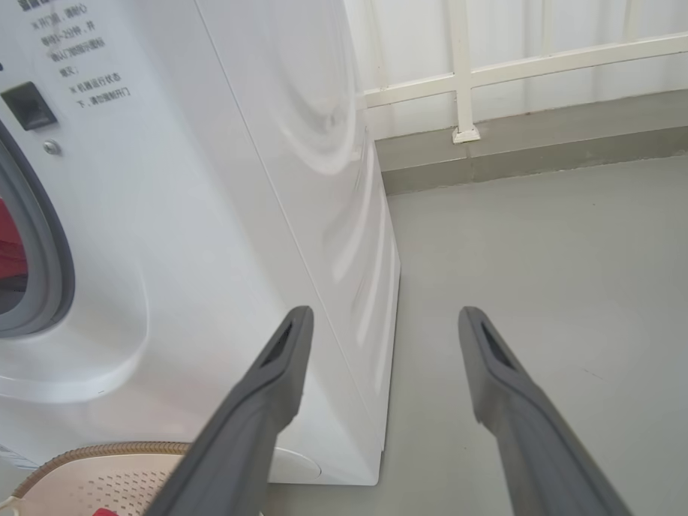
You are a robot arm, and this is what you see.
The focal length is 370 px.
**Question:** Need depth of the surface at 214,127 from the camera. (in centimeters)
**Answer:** Roughly 19.7 cm

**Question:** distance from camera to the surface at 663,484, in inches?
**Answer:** Roughly 13.7 in

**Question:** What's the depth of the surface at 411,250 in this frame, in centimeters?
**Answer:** Roughly 78.7 cm

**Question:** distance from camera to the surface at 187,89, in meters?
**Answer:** Roughly 0.180 m

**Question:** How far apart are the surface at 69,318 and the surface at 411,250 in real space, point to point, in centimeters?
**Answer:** Roughly 59.9 cm

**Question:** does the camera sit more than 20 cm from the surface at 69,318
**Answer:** Yes

